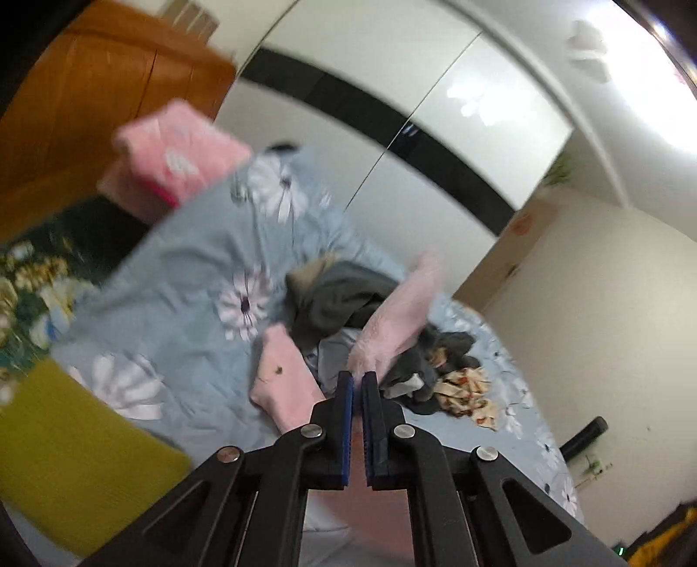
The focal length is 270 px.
Locate the bed and estimate the distance from the camera (millimeters).
Answer:
<183, 271>, 388 mm
What's the camera's distance to the point at <232, 397>? A rough figure will do. Answer in a sentence.
Answer:
The range from the camera to the point at <232, 397> is 369 mm.
Would you say the point at <525, 387> is behind the point at <496, 183>, depth-wise, from the camera's view?
Answer:
No.
